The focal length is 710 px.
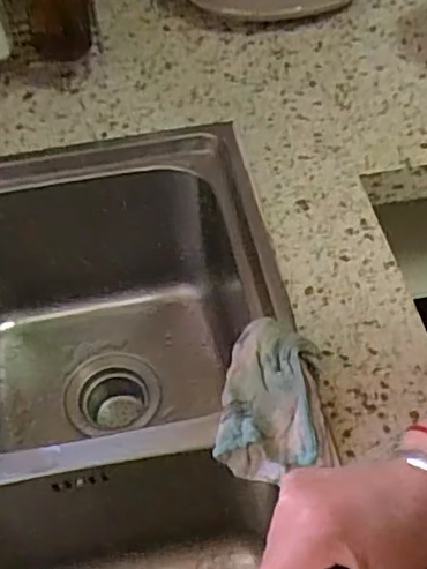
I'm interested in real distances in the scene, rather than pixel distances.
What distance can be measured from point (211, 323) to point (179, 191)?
175mm

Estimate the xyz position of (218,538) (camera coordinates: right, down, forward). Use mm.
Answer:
(5, 249, 668)

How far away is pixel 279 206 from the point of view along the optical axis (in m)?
0.702

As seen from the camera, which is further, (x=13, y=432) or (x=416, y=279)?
(x=416, y=279)

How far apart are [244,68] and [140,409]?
413mm

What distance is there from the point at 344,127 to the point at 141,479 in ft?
1.411

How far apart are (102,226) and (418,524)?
0.550 meters

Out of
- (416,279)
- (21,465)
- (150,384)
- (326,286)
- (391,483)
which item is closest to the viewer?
(391,483)

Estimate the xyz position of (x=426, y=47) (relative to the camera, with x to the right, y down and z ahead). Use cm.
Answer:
(24.8, -27.2, 85.6)

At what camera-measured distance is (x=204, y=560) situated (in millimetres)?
670

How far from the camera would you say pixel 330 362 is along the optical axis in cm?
58.5

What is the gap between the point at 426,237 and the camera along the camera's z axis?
100.3 centimetres

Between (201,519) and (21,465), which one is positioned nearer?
(21,465)

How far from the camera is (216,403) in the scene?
0.809 meters

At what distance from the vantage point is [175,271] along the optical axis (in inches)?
33.26

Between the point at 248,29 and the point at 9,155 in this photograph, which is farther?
the point at 248,29

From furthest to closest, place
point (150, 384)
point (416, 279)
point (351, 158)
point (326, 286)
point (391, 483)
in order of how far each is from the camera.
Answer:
point (416, 279) > point (150, 384) > point (351, 158) > point (326, 286) > point (391, 483)

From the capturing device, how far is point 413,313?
61.9cm

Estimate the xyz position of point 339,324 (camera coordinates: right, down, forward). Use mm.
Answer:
(109, 35, 608)

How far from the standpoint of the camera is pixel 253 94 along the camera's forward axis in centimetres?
80.9

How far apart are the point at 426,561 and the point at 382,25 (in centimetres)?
71.7

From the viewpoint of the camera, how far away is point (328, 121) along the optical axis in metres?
0.775

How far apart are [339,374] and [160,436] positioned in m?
0.156
